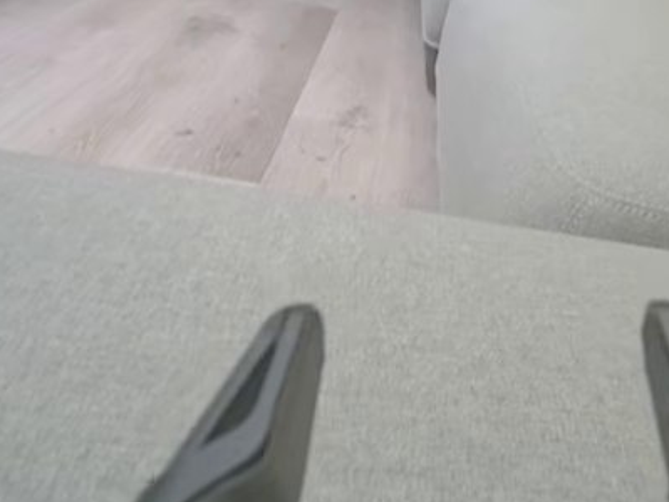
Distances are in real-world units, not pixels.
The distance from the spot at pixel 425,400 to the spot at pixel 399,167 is 1.158 m.
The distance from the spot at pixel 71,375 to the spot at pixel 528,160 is 0.477 m.
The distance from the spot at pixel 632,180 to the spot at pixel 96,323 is 0.438 m.
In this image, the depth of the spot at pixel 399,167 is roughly 1.402 m.
